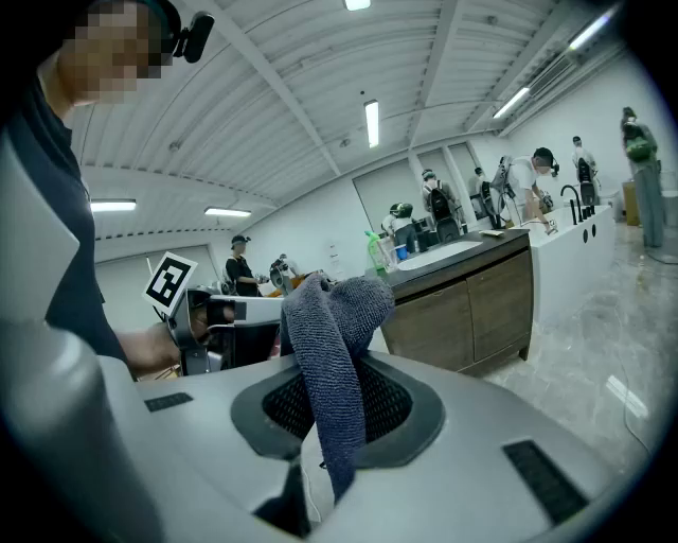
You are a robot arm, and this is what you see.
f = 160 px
What's the additional depth of the surface at (270, 162) compared with the cabinet located at (478, 309)?
Answer:
1.88 meters
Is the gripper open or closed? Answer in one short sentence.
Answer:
The gripper looks closed on the cloth.
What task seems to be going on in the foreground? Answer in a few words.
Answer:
Handling a cloth with a gripper
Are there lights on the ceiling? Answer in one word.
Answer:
Yes
By how much does the camera's distance to the surface at (451, 338) exceed its distance to the surface at (237, 304)?
Answer:
0.43 meters
